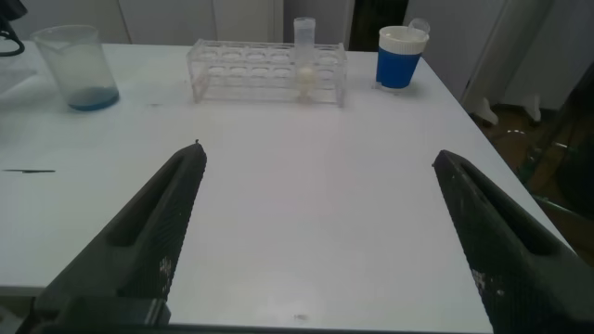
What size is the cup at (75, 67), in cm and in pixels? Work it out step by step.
Real span ~ 12.1 cm
Edges: (61, 26), (90, 109)
Apparent span = sqrt((90 - 61)**2 + (109 - 26)**2) = 88 px
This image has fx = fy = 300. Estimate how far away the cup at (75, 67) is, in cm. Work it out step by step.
Depth = focal length * real span / apparent span = 300 * 12.1 / 88 = 41.2 cm
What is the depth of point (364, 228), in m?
0.301
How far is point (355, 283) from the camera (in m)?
0.258
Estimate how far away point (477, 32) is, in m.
1.398
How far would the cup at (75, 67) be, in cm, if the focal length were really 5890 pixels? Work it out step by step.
Depth = focal length * real span / apparent span = 5890 * 12.1 / 88 = 809.9 cm
